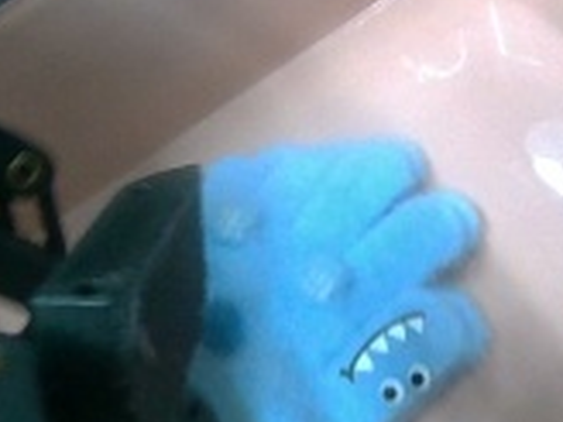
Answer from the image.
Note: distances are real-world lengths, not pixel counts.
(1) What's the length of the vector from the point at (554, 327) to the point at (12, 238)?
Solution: Roughly 13.4 cm.
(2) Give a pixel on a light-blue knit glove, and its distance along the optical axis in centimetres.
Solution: (338, 296), 18.6 cm
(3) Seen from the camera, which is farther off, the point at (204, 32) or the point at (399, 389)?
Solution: The point at (204, 32).
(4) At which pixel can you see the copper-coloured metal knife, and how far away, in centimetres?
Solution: I can't see the copper-coloured metal knife here.
